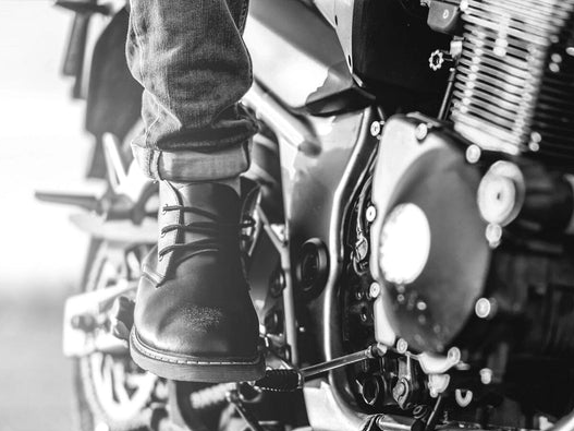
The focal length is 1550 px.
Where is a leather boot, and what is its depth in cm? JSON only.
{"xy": [197, 291], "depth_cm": 163.0}
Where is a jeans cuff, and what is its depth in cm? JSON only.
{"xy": [192, 164], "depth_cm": 163.7}
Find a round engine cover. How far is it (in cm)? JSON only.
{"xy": [428, 240], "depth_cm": 137.0}
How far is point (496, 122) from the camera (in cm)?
136.5
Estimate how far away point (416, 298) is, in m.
1.39
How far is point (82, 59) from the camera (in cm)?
219.0
